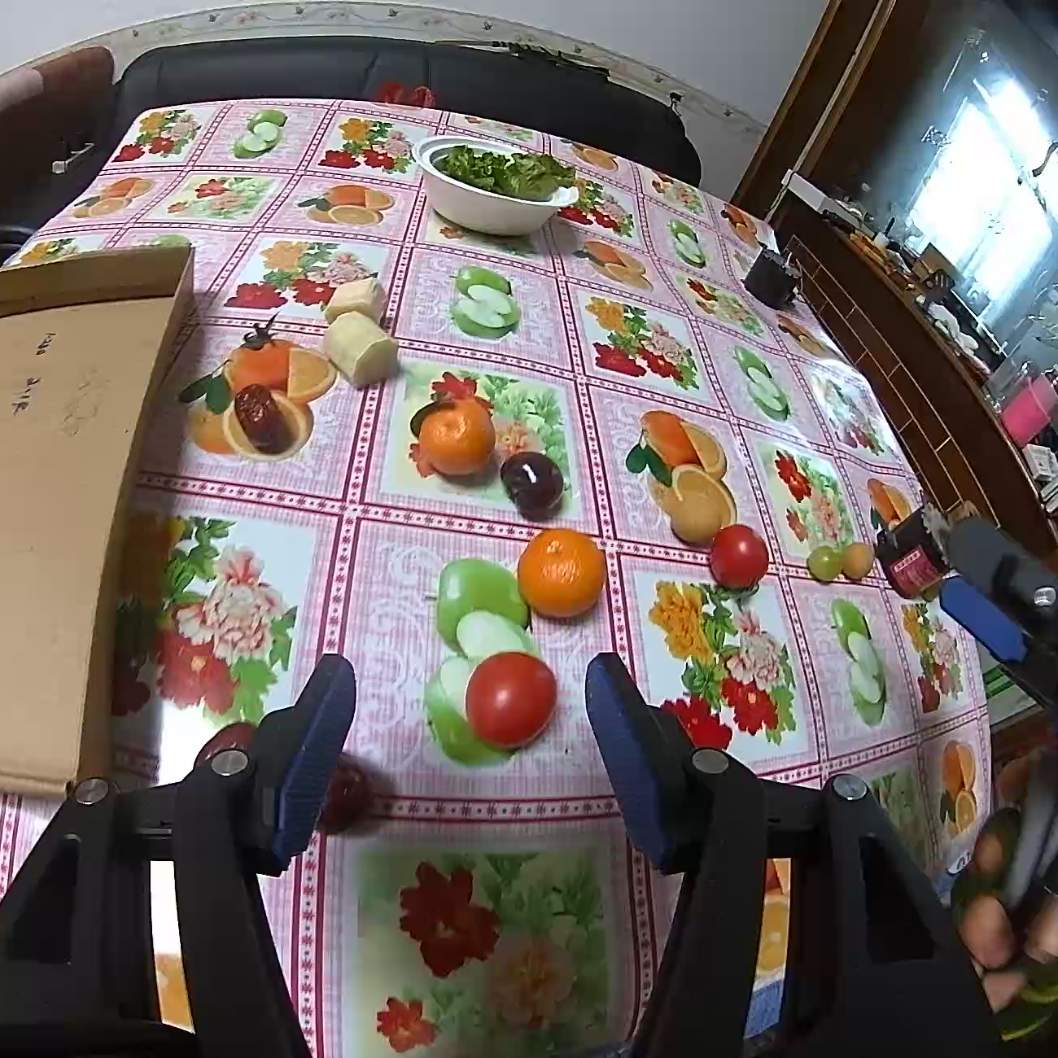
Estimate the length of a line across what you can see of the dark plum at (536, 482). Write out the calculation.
Physical span ≈ 2.7 cm
Edge pixels: (510, 499), (560, 469)
Span in the image = √((560 - 510)² + (499 - 469)²) = 58 px
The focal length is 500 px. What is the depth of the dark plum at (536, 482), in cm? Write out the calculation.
Distance = focal length × physical span / span in the image = 500 × 2.7 / 58 = 23.3 cm
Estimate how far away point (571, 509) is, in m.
0.25
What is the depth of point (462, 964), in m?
0.12
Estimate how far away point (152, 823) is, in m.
0.06
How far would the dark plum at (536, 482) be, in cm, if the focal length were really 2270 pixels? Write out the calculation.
Distance = focal length × physical span / span in the image = 2270 × 2.7 / 58 = 105.7 cm
